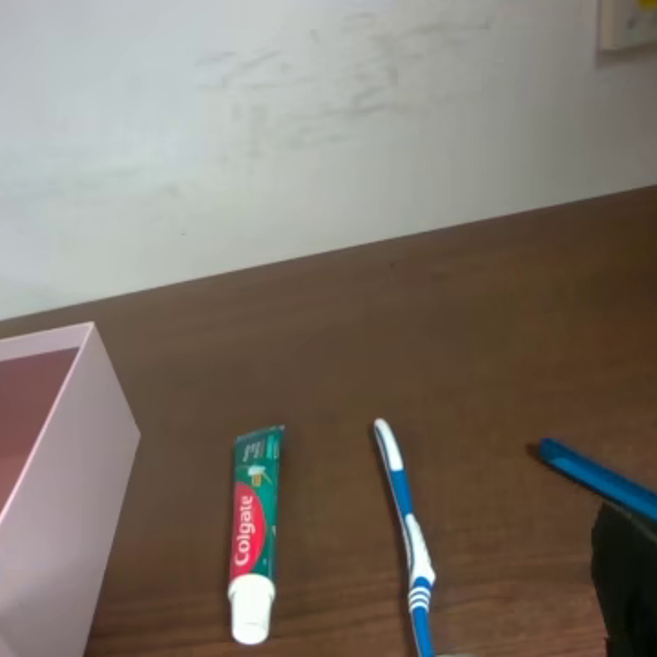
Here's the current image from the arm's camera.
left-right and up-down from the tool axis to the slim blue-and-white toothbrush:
Right by 64 millimeters and down by 136 millimeters.
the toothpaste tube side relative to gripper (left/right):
Left.
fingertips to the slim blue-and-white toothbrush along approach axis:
123 millimeters.
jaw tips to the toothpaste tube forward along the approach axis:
225 millimeters.
